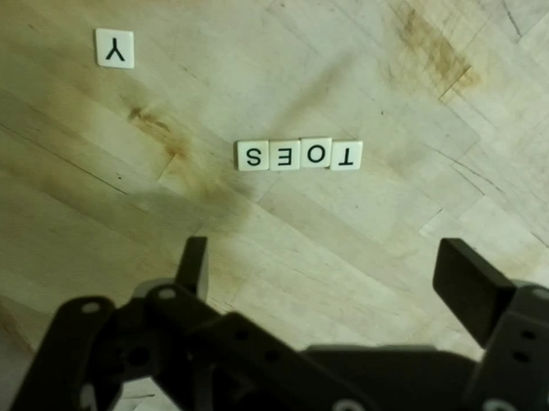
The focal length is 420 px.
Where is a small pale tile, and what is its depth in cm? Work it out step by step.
Position in the image: (114, 41)
Edges: (96, 48), (133, 48)
Apparent size = 133 − 96 = 37 px
True size ≈ 1.9 cm
Distance = focal length × true size / apparent size = 420 × 1.9 / 37 = 21.6 cm
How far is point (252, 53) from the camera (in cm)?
22.8
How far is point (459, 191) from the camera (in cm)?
27.7
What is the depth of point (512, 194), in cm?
27.9
